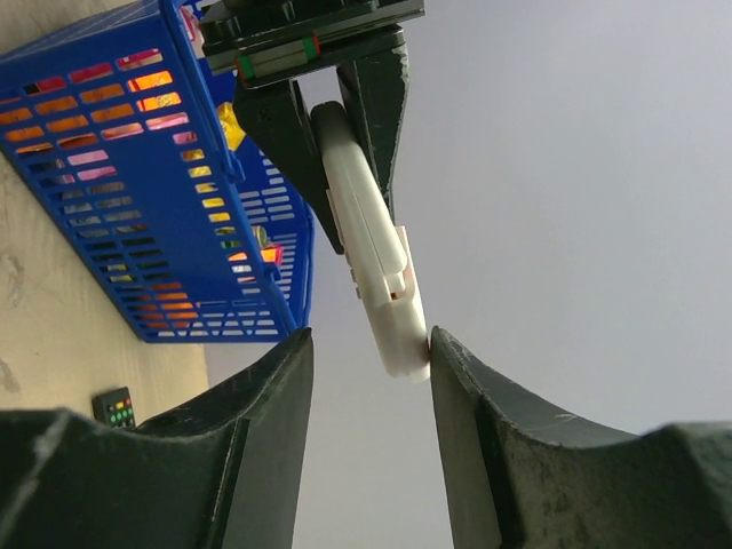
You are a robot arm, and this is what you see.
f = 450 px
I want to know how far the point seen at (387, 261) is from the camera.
12.9 cm
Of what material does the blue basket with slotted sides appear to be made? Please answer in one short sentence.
The blue basket appears to be made of plastic.
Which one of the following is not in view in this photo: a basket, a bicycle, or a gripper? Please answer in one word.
Bicycle
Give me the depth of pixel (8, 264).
38.7 cm
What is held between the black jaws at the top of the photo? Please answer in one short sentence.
The jaws are holding a long, white object with a rounded end.
